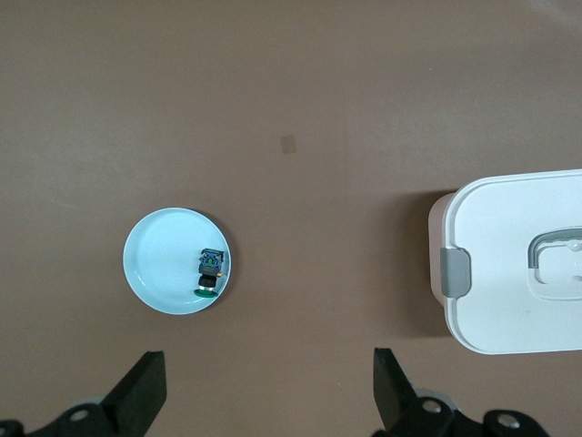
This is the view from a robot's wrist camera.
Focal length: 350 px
After a 20 centimeters push forward along its pointing axis, is the end effector still shy of the small green-capped switch? -> yes
Checking alignment with the white box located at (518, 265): does the arm go left or right? -> right
Relative to where the hand is now, is the small green-capped switch left or right? -> left
Would moving the gripper 20 centimeters in its pointing direction leave it still before the white box? -> yes
